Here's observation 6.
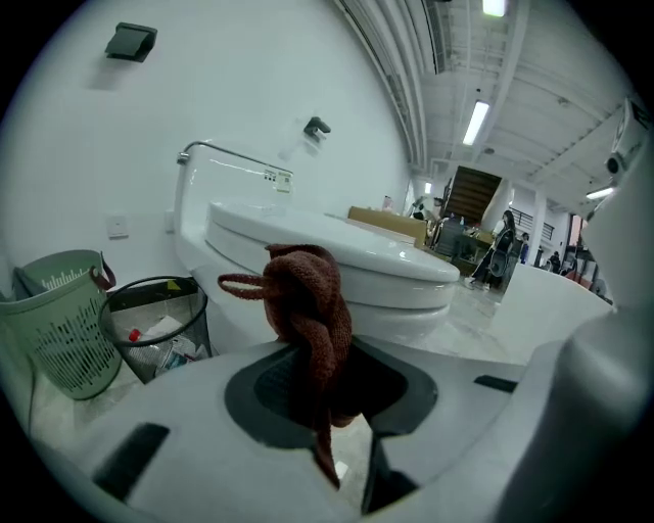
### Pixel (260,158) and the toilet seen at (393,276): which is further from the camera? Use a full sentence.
Checking pixel (260,158) against the toilet seen at (393,276), the farther from the camera turns out to be pixel (260,158).

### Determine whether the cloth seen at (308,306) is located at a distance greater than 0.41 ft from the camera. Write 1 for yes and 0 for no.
0

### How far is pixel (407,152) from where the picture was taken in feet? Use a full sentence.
From the lens, pixel (407,152) is about 10.2 ft away.

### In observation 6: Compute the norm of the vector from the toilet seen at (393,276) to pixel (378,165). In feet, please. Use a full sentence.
As the crow flies, the toilet seen at (393,276) to pixel (378,165) is 7.9 ft.

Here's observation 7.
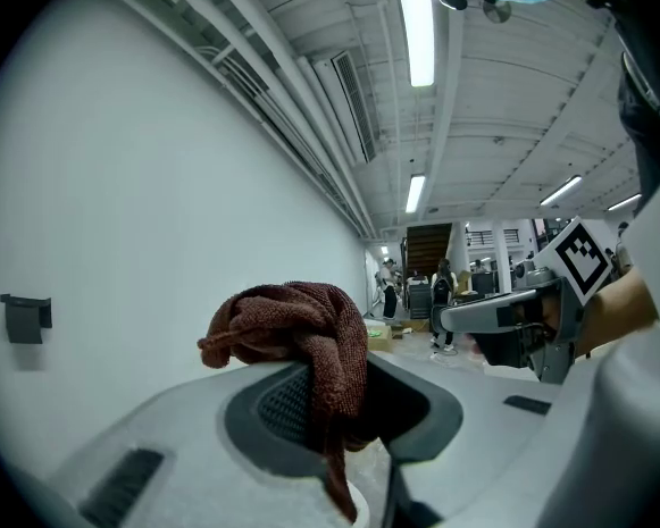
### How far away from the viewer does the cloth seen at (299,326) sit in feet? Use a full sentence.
The z-distance from the camera to the cloth seen at (299,326) is 0.3 ft.

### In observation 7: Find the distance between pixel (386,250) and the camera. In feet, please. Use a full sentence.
Pixel (386,250) lies at roughly 16.1 ft from the camera.

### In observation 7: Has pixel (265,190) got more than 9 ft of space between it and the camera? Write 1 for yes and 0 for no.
0

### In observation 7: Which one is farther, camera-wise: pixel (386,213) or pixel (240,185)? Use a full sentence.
Measured from the camera, the farther of pixel (386,213) and pixel (240,185) is pixel (386,213).

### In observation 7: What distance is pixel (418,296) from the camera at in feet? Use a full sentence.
Pixel (418,296) is at a depth of 12.3 ft.

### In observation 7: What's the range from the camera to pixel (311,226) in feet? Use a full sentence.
Measured from the camera, pixel (311,226) is 6.6 ft away.

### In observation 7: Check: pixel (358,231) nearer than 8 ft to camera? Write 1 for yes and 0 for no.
0

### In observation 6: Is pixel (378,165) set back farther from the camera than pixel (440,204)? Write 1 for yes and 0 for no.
0

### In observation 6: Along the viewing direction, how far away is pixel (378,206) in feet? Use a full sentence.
The camera sees pixel (378,206) at a depth of 8.0 ft.

